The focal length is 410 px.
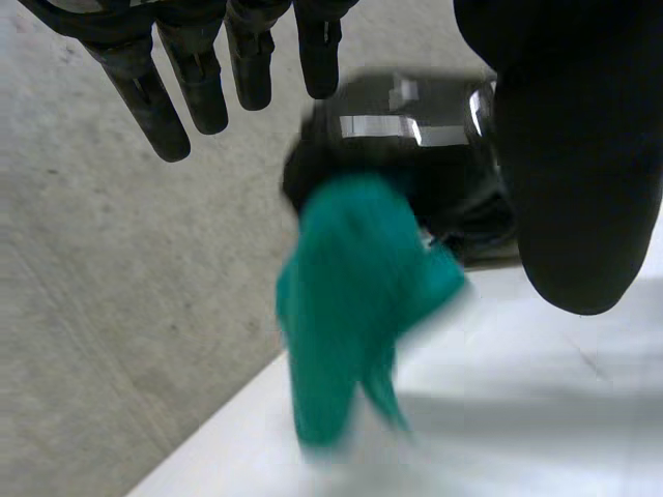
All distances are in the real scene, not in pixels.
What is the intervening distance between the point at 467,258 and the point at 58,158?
62.7 centimetres

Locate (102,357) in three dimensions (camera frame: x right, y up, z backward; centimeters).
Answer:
(-31.7, -14.6, -55.6)

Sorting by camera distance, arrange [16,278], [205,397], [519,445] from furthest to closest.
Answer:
[205,397] → [16,278] → [519,445]

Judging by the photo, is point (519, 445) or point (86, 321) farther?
point (86, 321)

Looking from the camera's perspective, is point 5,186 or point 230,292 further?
point 230,292

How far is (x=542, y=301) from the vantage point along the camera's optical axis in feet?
1.616

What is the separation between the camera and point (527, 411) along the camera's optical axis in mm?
354

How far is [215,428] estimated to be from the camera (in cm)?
59.7

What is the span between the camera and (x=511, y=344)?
0.448 m

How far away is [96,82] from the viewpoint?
60.2 centimetres

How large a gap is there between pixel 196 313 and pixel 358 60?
73.3 centimetres

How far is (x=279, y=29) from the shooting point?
0.853 m

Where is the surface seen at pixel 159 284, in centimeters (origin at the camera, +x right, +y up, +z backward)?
(-26.5, -4.9, -62.0)

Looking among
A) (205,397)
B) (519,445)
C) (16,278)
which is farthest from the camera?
(205,397)

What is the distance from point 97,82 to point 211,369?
1.553 feet

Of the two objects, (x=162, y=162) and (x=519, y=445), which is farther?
(x=162, y=162)

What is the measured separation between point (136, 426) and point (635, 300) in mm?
642

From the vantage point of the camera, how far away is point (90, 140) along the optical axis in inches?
23.06

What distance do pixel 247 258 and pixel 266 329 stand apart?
0.438 feet

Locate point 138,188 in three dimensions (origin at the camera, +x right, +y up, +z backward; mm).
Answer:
(-297, 97, -619)

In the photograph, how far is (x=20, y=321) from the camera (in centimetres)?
50.3

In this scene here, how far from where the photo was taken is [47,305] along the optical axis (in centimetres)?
52.4

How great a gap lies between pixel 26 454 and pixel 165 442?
16.6cm
